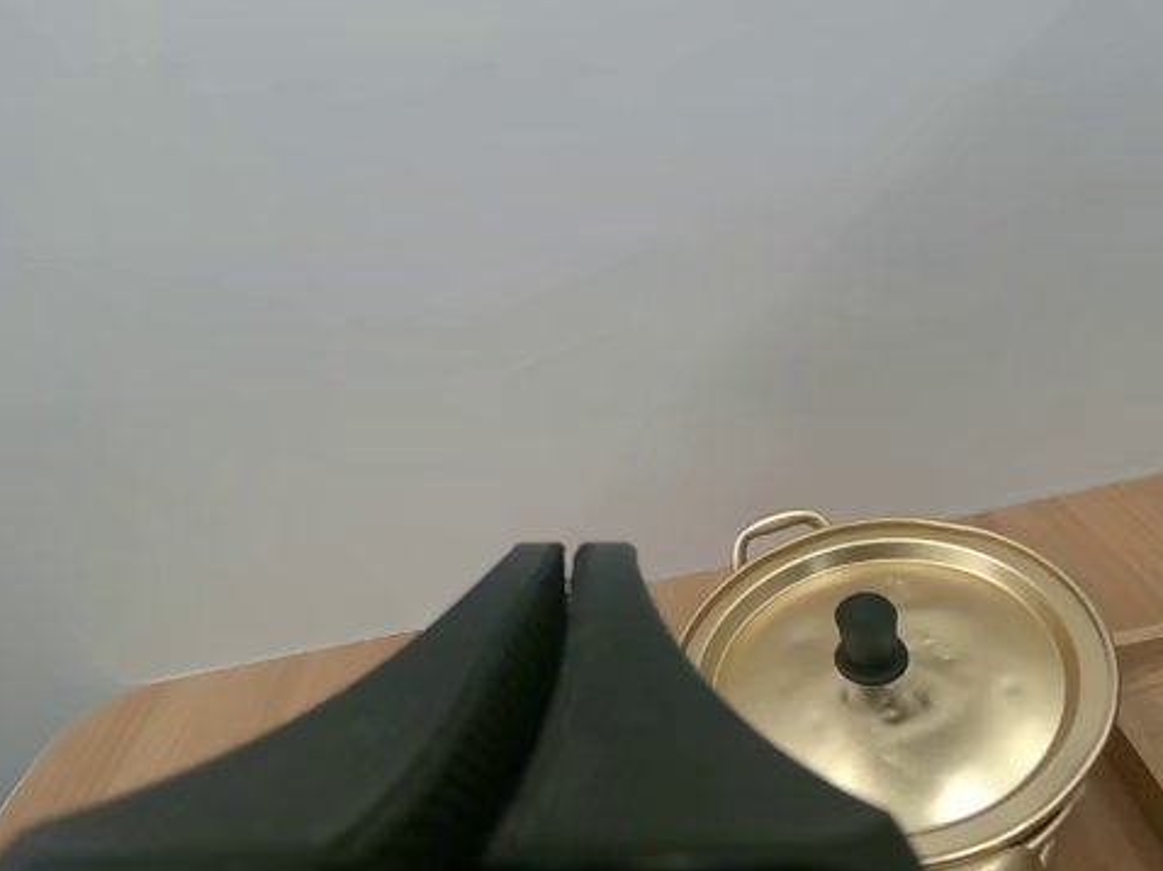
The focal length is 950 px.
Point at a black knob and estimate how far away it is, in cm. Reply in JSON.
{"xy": [869, 655], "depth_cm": 34.4}
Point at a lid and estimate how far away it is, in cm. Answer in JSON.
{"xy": [918, 660], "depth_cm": 35.7}
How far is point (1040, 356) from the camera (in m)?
0.53
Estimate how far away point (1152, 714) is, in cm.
39.5
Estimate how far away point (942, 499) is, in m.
0.56
